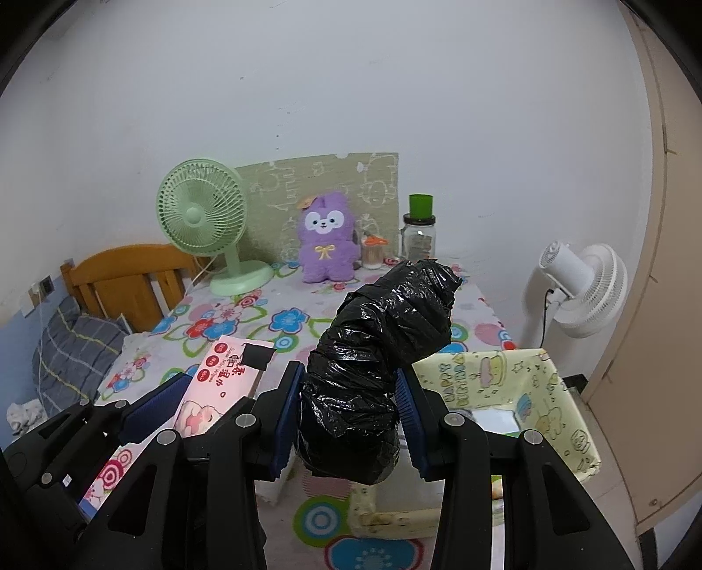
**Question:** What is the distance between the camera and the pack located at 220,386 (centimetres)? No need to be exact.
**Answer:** Close to 13 centimetres.

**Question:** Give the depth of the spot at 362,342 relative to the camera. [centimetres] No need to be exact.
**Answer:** Approximately 11 centimetres.

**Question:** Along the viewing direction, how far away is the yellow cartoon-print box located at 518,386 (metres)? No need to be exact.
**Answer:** Depth: 0.25 metres.

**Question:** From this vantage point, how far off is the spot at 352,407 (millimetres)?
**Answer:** The camera is 97 millimetres from the spot at 352,407.

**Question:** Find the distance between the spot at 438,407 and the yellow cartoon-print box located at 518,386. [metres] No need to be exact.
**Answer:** Somewhere around 0.24 metres.

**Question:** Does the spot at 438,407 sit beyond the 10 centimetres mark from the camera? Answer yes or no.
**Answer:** no

